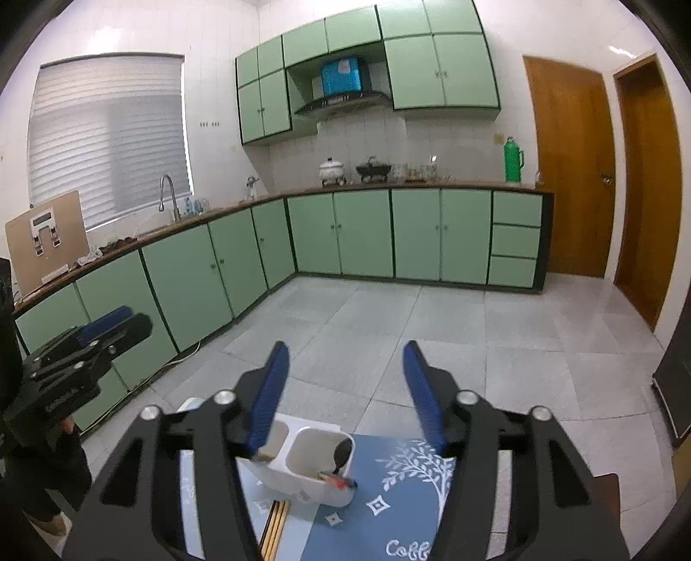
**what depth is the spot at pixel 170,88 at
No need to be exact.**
Its depth is about 139 centimetres.

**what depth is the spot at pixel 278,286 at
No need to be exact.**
Its depth is about 230 centimetres.

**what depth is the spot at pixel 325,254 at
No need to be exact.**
Its depth is about 228 centimetres.

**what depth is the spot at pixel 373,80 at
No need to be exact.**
Its depth is about 191 centimetres.

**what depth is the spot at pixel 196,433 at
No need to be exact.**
Its depth is about 6 centimetres.

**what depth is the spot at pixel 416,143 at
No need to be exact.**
Its depth is about 205 centimetres.

